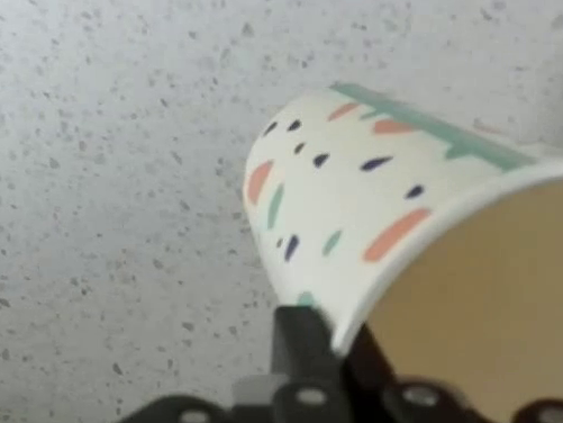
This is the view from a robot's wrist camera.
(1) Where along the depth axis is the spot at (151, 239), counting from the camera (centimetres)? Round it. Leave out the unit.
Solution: 32
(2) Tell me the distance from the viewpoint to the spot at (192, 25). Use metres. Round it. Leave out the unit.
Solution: 0.30
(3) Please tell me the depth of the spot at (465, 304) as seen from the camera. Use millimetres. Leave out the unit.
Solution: 233
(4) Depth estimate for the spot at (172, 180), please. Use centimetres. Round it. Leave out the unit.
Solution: 31
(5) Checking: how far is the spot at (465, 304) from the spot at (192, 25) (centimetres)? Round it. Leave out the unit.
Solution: 14
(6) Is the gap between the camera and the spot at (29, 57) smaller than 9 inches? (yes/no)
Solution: no
